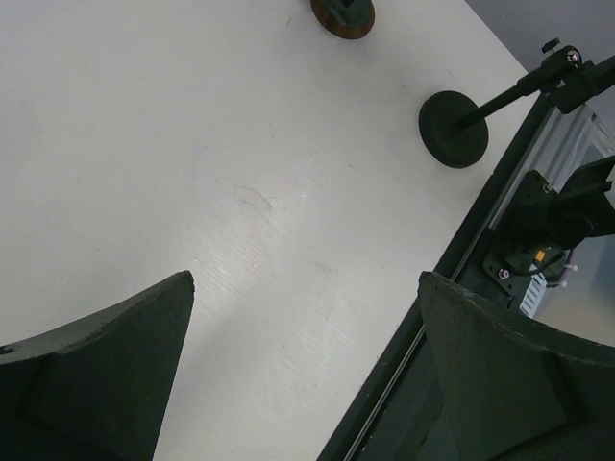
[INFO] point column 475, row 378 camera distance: 0.10 m.
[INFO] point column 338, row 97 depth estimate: 0.48 m.
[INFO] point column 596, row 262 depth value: 0.60 m.
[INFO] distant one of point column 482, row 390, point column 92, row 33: Point column 92, row 33.
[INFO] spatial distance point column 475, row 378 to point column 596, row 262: 0.65 m.
